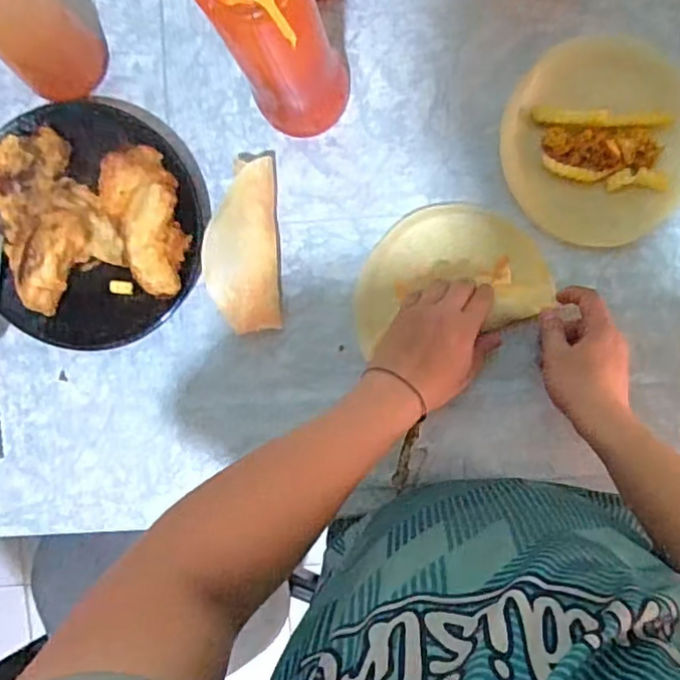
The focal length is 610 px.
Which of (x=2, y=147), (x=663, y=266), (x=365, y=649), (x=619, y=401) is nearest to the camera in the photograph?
(x=365, y=649)

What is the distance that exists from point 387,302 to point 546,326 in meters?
0.155

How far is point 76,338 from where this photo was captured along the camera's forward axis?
0.640 metres

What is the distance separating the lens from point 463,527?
1.195ft

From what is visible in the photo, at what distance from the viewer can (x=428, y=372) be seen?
0.489 m

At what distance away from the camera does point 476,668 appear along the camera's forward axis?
23.6cm

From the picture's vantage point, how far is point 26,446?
25.42 inches

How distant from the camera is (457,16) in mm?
608

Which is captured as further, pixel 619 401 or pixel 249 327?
pixel 249 327

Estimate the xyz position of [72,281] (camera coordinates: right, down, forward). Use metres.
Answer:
(-0.245, -0.049, 0.629)

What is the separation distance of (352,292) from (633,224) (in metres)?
0.275

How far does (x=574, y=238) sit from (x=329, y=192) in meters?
0.238

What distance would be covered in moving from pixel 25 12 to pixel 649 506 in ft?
2.054

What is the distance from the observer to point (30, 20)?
572mm

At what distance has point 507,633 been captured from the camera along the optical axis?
10.04 inches

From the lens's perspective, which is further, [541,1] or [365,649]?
[541,1]

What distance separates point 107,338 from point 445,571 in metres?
0.441

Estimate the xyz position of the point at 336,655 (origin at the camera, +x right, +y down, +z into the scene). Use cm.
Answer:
(-0.1, 15.6, 28.6)

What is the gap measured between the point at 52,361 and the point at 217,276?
0.652 feet

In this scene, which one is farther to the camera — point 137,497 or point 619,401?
point 137,497

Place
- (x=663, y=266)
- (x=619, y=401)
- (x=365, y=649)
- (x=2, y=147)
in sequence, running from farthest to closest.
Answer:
(x=2, y=147) → (x=663, y=266) → (x=619, y=401) → (x=365, y=649)

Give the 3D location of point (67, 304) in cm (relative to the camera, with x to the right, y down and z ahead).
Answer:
(-25.3, -2.8, 63.5)

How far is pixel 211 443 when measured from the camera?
618 millimetres
